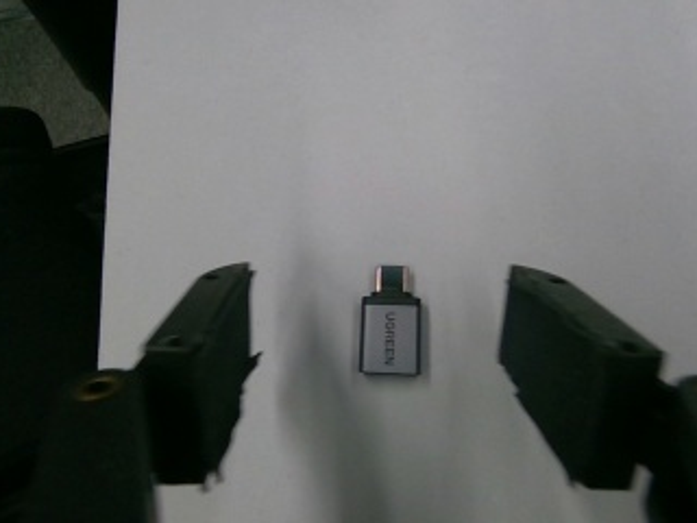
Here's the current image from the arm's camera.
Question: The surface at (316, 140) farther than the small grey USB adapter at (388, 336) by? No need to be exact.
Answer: I'd say 1 inch.

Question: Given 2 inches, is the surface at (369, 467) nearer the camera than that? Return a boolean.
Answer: False

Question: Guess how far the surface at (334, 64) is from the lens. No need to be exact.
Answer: The depth is 6 inches.

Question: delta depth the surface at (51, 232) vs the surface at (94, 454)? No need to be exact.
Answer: The gap is 4 inches.

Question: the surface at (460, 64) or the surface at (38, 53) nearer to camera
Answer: The surface at (460, 64) is closer to the camera.

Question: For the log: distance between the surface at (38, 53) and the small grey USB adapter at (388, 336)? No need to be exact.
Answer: roughly 50 inches

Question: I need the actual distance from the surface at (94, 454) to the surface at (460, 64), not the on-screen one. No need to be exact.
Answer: Roughly 5 inches in a straight line.

